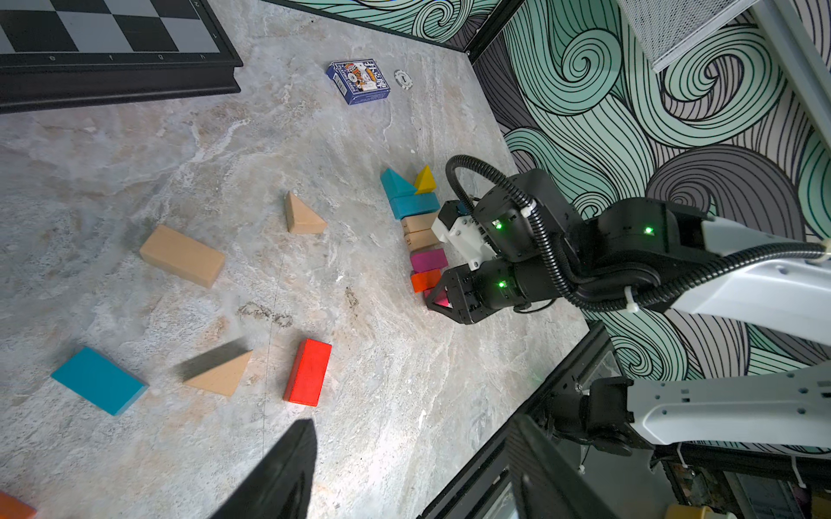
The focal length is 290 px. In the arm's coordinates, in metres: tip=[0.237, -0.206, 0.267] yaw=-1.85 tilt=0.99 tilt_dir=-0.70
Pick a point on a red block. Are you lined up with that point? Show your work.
Red block: pixel (304, 386)
Spot straight below the gripper: (278, 407)
Error right in the image ≈ 0.017 m
Error up in the image ≈ 0.018 m
Image right, in the arm's axes = (cos(yaw), sin(yaw)) = (cos(-1.85), sin(-1.85)) = (-0.276, -0.961)
Image up, in the arm's axes = (-sin(yaw), cos(yaw)) = (0.961, -0.276)
Move = error right × image right + error up × image up = 0.017 × (-0.276, -0.961) + 0.018 × (0.961, -0.276) = (0.013, -0.021) m
Goal = tip + move = (0.237, -0.206) + (0.013, -0.021) = (0.250, -0.227) m
Length of the move = √(0.013² + (-0.021)²) = 0.025 m
Lined up (within 0.02 m)? 0.025 ≥ 0.02, so no
